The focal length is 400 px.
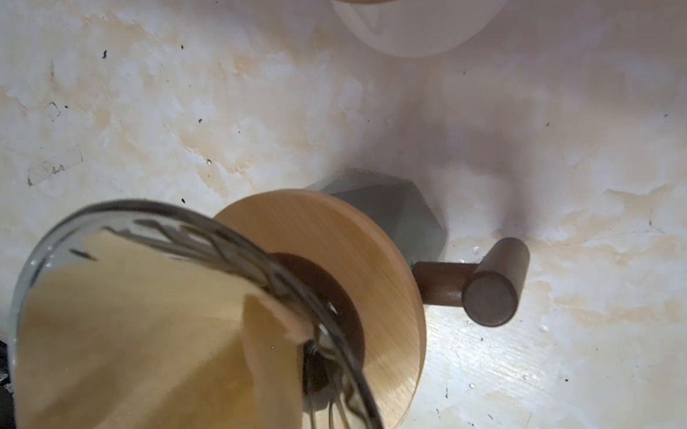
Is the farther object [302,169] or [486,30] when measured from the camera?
[302,169]

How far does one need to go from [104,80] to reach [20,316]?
238 mm

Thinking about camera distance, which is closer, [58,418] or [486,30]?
[58,418]

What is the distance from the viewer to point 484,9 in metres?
0.203

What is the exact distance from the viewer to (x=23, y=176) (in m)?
0.354

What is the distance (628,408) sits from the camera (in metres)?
0.201

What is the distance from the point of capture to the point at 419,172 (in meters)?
0.227

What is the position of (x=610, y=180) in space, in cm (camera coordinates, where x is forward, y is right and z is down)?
(19.1, 13.4, -1.6)

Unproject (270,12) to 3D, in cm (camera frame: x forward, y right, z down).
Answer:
(24.7, -4.2, -11.0)

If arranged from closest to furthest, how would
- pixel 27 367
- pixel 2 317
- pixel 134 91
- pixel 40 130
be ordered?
pixel 27 367, pixel 134 91, pixel 40 130, pixel 2 317

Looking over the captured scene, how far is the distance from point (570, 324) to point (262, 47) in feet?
0.767

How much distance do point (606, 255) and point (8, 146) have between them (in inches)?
17.54

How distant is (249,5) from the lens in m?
0.252

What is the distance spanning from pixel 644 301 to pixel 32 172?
44.5 centimetres

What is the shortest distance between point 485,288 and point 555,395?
0.134m

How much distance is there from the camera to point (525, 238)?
210mm

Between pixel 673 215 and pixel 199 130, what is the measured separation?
0.280 meters

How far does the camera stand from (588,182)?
0.194 metres

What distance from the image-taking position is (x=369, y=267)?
133 millimetres

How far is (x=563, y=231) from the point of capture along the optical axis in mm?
202

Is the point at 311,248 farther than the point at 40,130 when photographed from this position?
No

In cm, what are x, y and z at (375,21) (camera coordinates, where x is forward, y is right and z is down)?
(22.4, 1.8, -9.7)

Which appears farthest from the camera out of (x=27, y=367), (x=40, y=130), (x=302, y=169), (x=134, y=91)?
(x=40, y=130)
